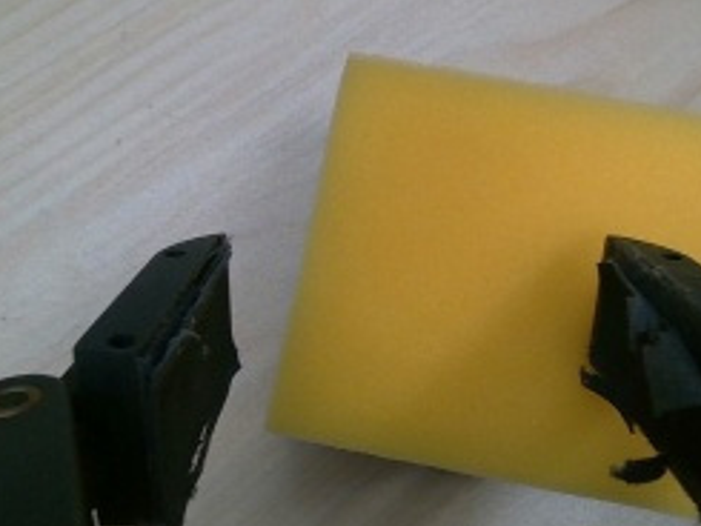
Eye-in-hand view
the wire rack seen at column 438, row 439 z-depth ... not found
nearer of the point at column 662, row 84 and the point at column 359, row 438 ... the point at column 359, row 438
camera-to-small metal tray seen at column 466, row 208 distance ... small metal tray not found
pixel of the yellow sponge ... column 464, row 267
